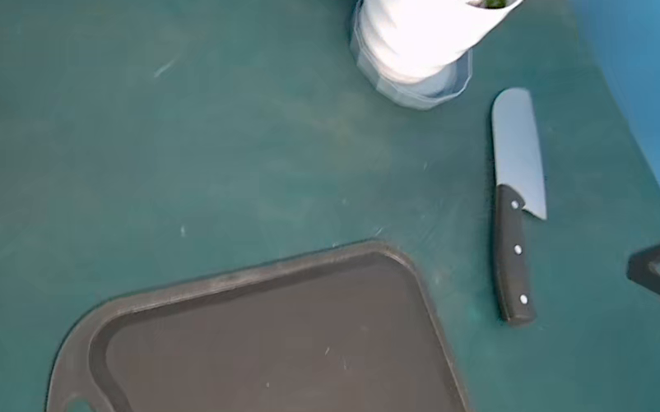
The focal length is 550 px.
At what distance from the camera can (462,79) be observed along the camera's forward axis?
560mm

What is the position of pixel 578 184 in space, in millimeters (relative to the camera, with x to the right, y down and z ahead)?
(254, -19, 606)

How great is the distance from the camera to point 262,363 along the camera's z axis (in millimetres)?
391

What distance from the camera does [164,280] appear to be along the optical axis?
1.250 ft

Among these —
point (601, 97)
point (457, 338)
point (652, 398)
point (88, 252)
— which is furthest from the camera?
point (601, 97)

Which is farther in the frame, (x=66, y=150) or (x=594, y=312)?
(x=594, y=312)

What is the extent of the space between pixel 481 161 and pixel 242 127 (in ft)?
0.795

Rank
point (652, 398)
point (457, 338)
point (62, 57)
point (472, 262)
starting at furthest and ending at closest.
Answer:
point (652, 398), point (472, 262), point (457, 338), point (62, 57)

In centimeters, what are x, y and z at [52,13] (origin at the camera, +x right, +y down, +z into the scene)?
(-21.8, -14.0, 41.5)

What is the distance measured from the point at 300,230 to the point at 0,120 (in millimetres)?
233

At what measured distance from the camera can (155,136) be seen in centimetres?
41.7

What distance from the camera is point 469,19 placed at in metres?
0.451

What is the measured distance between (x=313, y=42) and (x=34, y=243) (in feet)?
0.970

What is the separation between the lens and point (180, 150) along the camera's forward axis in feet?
1.384

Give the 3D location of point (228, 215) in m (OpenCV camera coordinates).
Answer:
(-0.080, 0.008, 0.420)

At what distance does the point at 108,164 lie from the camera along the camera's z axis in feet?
1.287

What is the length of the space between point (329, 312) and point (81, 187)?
203mm

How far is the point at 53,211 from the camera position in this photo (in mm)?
364

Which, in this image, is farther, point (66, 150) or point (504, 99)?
point (504, 99)

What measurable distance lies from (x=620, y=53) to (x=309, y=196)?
0.462 metres

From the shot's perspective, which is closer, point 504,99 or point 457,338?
point 457,338

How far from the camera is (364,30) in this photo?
49.7 cm

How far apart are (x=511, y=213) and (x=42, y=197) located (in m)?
0.405
